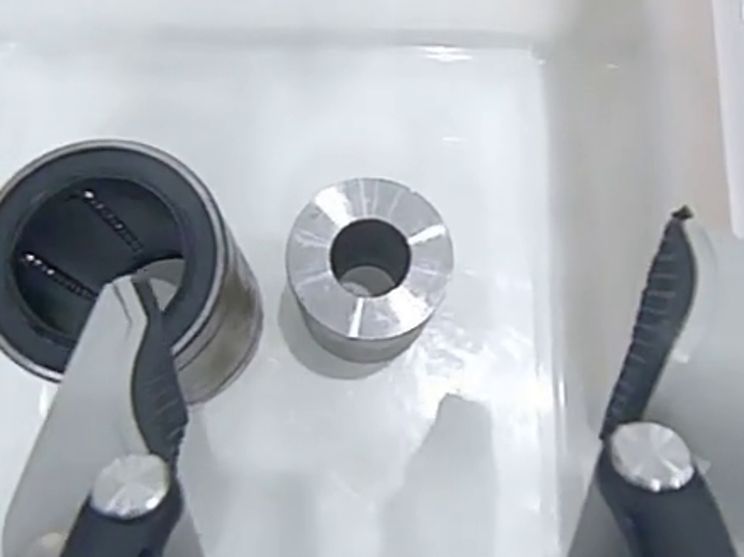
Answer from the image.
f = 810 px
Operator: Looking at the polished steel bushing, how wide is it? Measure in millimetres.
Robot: The polished steel bushing is approximately 38mm in width.
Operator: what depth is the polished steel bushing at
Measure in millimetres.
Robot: From the lens, the polished steel bushing is about 184mm away.
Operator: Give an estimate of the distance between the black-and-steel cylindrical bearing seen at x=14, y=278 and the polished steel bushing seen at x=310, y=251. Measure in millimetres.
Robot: distance from the black-and-steel cylindrical bearing to the polished steel bushing is roughly 61mm
